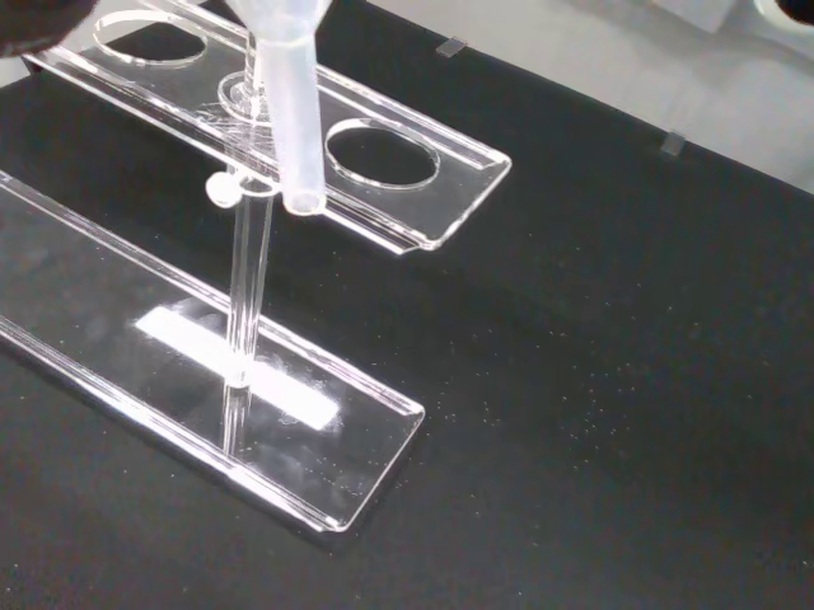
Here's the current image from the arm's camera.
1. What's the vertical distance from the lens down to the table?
35.4 cm
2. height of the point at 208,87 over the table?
18.6 cm
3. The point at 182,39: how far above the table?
18.0 cm
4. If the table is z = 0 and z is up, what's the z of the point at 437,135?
18.5 cm
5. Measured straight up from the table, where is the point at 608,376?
0.0 cm
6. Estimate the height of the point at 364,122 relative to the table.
18.5 cm
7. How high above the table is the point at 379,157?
18.5 cm
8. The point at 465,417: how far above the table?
0.0 cm
